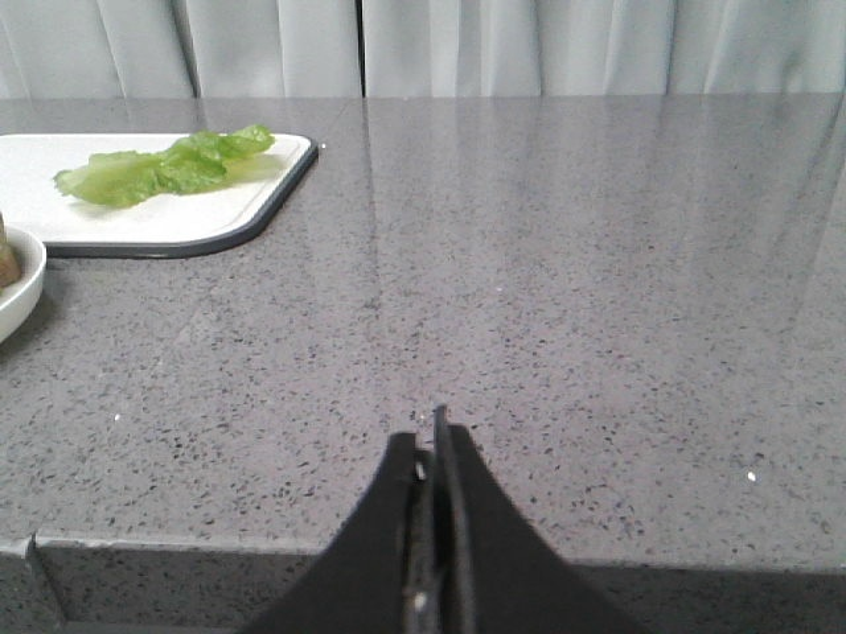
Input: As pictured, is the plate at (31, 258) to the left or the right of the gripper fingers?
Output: Left.
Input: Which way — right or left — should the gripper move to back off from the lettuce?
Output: Right.
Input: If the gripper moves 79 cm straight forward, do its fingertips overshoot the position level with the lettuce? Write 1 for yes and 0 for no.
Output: 1
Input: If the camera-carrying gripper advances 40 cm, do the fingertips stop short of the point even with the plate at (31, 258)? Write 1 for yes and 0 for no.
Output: 0
